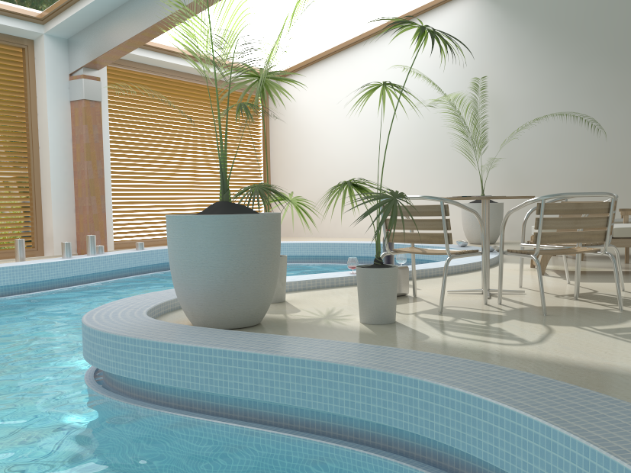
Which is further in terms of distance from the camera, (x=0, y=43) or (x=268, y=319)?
(x=0, y=43)

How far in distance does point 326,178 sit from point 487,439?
1134 centimetres

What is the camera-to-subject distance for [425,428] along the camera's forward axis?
7.71ft

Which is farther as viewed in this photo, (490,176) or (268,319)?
(490,176)

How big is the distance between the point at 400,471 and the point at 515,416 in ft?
1.90

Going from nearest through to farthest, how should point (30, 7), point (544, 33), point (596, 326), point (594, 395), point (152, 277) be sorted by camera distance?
point (594, 395) < point (596, 326) < point (152, 277) < point (544, 33) < point (30, 7)

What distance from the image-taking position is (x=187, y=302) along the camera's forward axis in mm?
3758

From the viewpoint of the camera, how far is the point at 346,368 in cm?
259

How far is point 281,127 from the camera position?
1384 centimetres

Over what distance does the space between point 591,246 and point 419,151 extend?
7.52 metres

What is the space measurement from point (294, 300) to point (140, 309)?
1208mm

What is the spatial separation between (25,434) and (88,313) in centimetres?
116

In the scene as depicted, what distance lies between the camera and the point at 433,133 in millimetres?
12025

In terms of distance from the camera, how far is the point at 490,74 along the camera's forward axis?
37.4ft

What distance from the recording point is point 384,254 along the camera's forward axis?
15.2 feet

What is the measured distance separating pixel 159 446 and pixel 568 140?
9.63 meters

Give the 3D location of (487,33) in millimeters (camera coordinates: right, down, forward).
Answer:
(2900, -3417, 11401)

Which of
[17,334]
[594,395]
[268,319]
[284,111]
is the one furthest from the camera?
[284,111]

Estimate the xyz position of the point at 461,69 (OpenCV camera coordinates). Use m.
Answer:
(2.53, -2.87, 11.69)

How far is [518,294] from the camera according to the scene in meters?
4.92

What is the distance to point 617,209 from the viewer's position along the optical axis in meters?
10.4

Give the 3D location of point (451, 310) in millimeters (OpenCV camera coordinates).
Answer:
(868, 471, 4298)

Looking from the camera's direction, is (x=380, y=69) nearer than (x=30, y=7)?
Yes
